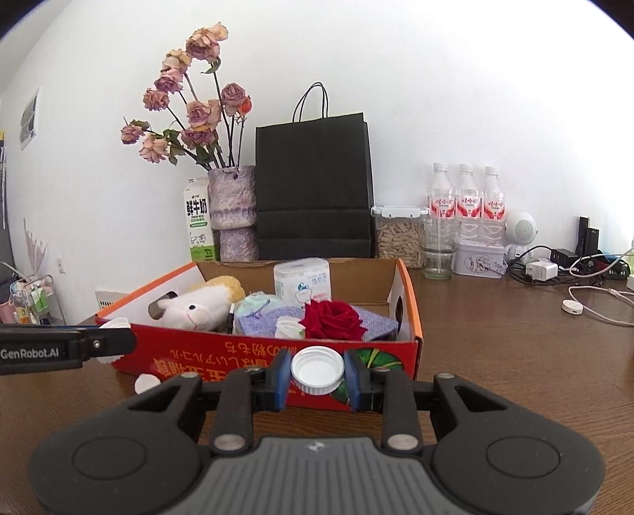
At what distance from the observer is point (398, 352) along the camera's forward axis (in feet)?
0.638

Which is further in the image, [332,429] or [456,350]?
[456,350]

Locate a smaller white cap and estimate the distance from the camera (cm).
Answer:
[317, 372], 12.4 cm

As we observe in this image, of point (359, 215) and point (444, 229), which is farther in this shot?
point (359, 215)

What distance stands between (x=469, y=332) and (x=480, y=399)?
0.955 feet

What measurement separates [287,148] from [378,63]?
0.316m

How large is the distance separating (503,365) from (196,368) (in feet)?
0.984

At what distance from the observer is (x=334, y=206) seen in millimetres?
587

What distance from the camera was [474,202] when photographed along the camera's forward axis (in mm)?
559

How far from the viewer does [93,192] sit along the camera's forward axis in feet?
3.033

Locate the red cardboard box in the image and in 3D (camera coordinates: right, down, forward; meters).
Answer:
[257,356], at (-0.045, 0.053, 0.217)

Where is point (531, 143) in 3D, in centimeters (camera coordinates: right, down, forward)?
(51.0, -33.9, 50.1)

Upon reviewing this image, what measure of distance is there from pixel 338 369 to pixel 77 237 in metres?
1.498

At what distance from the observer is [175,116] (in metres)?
0.719

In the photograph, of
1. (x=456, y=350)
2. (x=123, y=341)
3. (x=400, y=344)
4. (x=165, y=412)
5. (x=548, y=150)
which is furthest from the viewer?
(x=548, y=150)

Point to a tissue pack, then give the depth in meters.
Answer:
[302,279], 0.331 meters

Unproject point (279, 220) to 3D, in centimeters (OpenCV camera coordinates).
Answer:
(-8.3, -14.3, 62.9)

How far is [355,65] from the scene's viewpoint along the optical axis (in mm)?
561

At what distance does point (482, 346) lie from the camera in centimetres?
29.6

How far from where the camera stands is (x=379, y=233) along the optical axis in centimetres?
58.4
